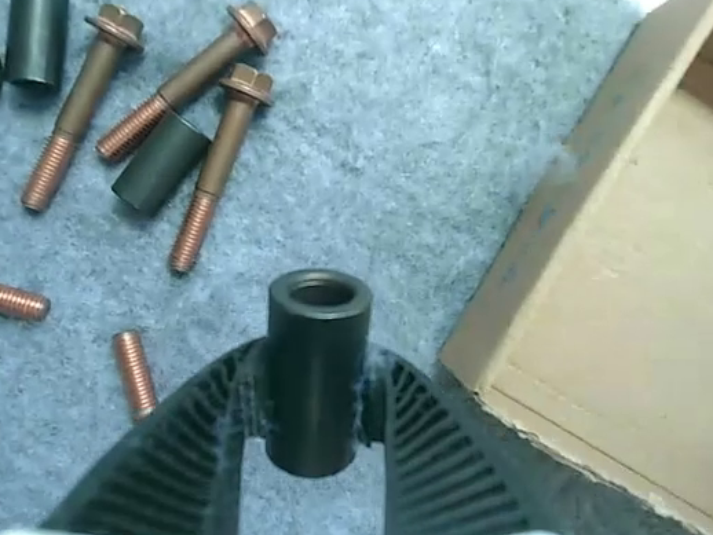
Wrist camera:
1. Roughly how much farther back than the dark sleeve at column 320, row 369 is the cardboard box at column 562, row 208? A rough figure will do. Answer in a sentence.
I'd say 8 centimetres.
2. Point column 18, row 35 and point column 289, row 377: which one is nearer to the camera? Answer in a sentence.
The closer one is point column 289, row 377.
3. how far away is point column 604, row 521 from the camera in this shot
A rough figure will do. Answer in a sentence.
That's 24 centimetres.
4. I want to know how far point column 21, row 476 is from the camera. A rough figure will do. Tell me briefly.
Around 22 centimetres.
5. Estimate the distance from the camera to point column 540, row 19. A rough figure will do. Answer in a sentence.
The depth is 23 centimetres.
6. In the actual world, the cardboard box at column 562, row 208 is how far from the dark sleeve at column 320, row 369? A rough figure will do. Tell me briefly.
Close to 11 centimetres.
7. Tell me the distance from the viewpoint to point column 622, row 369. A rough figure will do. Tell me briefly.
About 24 centimetres from the camera.
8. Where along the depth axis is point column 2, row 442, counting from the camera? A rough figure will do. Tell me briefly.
About 22 centimetres from the camera.
